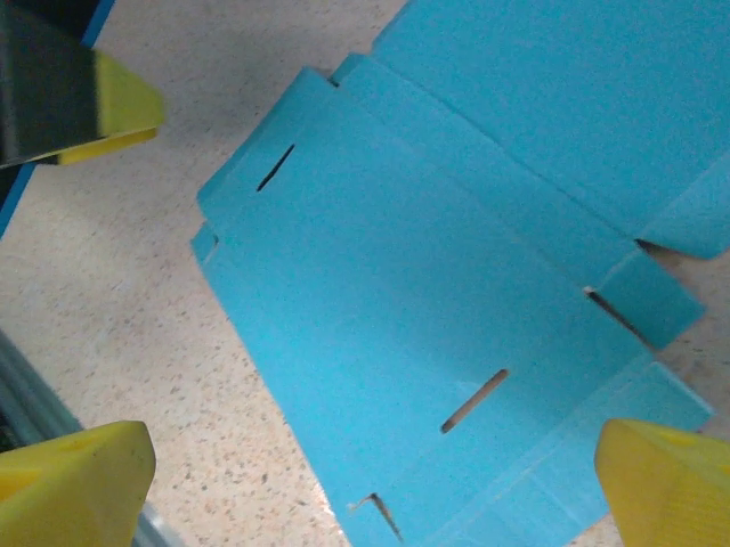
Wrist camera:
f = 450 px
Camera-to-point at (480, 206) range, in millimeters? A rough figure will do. 222mm
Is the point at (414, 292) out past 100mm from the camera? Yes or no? yes
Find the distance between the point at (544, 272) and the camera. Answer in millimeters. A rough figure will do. 198mm
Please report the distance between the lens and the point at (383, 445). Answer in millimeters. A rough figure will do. 215mm
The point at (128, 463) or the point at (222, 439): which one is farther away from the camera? the point at (222, 439)
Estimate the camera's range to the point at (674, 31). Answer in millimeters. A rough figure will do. 190mm
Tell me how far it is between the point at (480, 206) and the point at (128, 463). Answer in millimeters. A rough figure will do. 185mm
